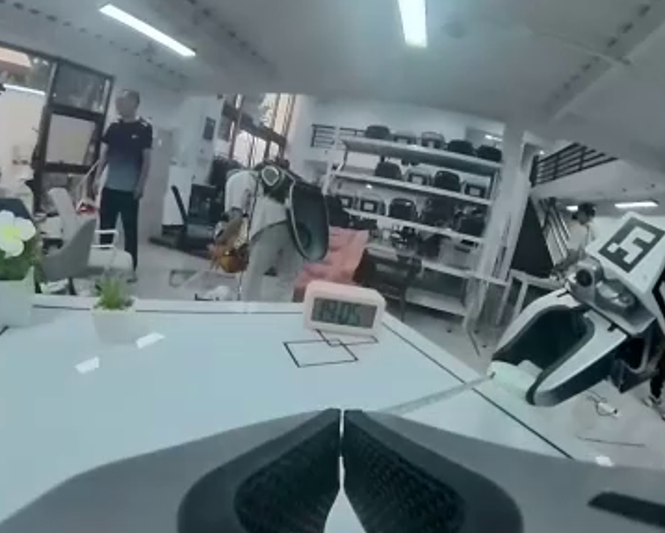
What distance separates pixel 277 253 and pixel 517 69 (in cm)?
294.5

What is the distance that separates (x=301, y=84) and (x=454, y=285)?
3494mm

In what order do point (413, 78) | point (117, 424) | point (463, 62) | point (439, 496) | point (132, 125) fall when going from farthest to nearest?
1. point (413, 78)
2. point (463, 62)
3. point (132, 125)
4. point (117, 424)
5. point (439, 496)

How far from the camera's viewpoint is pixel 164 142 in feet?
12.914

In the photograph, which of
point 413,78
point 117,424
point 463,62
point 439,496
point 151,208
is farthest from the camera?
point 151,208

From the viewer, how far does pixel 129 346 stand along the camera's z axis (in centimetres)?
30.6

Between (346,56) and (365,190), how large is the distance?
162.4 centimetres

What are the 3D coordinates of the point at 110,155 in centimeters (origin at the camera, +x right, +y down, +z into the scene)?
(-203.0, -103.7, 210.5)

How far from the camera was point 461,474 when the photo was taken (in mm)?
58

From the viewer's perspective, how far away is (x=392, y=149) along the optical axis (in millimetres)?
3092

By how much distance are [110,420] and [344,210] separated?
2966mm

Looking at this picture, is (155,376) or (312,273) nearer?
(155,376)

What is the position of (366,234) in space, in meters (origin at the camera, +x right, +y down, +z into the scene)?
(0.299, -0.277, 2.425)

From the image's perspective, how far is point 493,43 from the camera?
196.5cm

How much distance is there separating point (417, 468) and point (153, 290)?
2.819 meters

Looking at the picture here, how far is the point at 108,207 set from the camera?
223.5 cm

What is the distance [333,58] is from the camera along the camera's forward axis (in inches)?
115.60

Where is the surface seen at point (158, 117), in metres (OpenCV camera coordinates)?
(-2.758, -2.384, 3.793)

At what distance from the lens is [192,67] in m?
3.499

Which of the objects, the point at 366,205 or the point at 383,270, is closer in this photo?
the point at 383,270

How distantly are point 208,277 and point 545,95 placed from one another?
13.359 ft

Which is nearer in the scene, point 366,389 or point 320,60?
point 366,389

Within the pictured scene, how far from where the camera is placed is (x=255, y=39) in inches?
108.49
